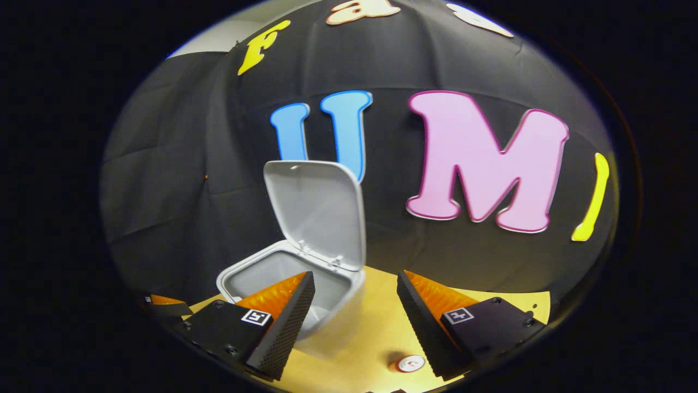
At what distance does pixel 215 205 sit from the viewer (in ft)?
1.992

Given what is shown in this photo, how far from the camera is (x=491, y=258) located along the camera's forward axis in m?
0.326

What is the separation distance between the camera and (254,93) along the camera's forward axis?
1.310ft

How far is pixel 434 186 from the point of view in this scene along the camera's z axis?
1.111 feet

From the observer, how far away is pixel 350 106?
0.348 m

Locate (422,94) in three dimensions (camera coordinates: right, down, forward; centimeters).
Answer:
(14.2, -23.8, 26.2)

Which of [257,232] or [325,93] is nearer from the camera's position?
[325,93]

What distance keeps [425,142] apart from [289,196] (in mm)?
283

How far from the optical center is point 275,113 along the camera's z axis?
0.443 metres

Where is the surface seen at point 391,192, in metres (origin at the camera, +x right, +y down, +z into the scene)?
(0.098, -0.022, 0.403)

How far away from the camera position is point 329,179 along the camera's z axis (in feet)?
0.697

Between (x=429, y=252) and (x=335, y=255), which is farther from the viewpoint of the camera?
(x=429, y=252)

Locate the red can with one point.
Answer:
(410,363)

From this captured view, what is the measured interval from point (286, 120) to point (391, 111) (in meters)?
0.311

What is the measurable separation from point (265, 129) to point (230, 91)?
0.846ft

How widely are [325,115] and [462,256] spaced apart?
553 mm

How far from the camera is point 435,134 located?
0.290 m

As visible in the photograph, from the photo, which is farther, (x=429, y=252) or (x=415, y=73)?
(x=429, y=252)
